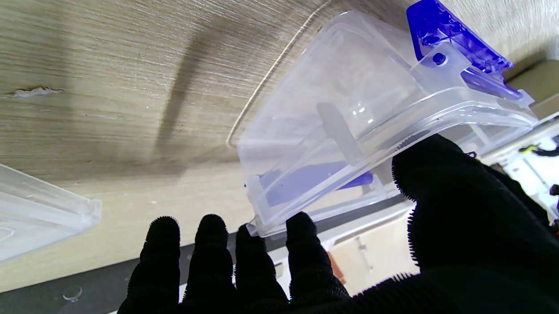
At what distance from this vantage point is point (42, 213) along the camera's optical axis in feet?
0.488

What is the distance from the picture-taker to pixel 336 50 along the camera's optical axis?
0.341ft

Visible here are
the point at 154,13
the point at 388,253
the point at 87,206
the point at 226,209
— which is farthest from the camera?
the point at 388,253

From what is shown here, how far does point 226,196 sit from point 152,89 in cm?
19.4

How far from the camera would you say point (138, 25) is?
8.4 cm

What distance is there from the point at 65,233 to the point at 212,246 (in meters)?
0.135

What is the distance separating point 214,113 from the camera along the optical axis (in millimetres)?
142

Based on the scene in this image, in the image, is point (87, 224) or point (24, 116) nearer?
point (24, 116)

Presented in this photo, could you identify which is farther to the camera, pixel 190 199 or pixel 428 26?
pixel 190 199

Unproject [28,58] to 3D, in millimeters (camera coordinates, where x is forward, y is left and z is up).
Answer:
(78, 84, 33)

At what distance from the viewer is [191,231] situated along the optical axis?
366 mm

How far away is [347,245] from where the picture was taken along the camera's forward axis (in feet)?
2.446

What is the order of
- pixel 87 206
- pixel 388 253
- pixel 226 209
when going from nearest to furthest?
pixel 87 206 → pixel 226 209 → pixel 388 253

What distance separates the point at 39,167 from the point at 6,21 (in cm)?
8.8

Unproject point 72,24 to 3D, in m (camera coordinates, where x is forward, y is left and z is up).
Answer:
(0.075, 0.066, 0.042)

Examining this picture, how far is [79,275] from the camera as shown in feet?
1.140

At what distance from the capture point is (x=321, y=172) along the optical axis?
0.092 metres

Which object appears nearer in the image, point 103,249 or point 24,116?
point 24,116

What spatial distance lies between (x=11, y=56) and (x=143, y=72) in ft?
0.130

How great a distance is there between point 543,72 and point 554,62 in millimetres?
15

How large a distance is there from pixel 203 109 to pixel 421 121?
10.7 centimetres

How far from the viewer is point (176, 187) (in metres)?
0.213

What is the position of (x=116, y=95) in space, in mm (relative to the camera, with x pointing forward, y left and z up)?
(105, 72, 27)
